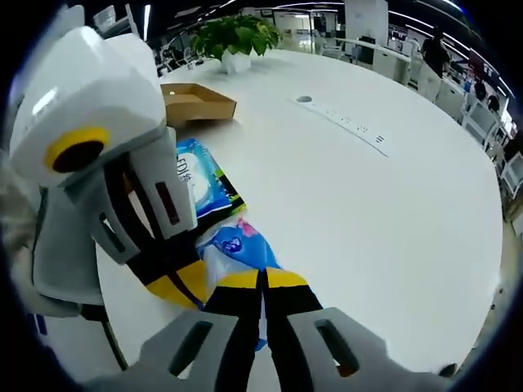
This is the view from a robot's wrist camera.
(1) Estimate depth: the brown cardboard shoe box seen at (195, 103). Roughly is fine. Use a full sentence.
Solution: The camera sees the brown cardboard shoe box seen at (195, 103) at a depth of 26 cm.
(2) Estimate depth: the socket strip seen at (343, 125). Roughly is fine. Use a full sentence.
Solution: The camera sees the socket strip seen at (343, 125) at a depth of 30 cm.
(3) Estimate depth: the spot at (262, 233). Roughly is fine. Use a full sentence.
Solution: The camera sees the spot at (262, 233) at a depth of 21 cm.
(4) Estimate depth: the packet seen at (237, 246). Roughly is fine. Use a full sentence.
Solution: The camera sees the packet seen at (237, 246) at a depth of 15 cm.
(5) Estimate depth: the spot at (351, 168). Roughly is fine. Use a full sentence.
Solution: The camera sees the spot at (351, 168) at a depth of 24 cm.
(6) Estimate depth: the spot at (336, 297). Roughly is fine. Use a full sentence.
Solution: The camera sees the spot at (336, 297) at a depth of 15 cm.
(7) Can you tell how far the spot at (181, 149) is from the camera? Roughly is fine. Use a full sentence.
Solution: The spot at (181, 149) is at a depth of 27 cm.
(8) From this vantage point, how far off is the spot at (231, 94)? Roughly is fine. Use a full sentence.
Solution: The depth of the spot at (231, 94) is 46 cm.
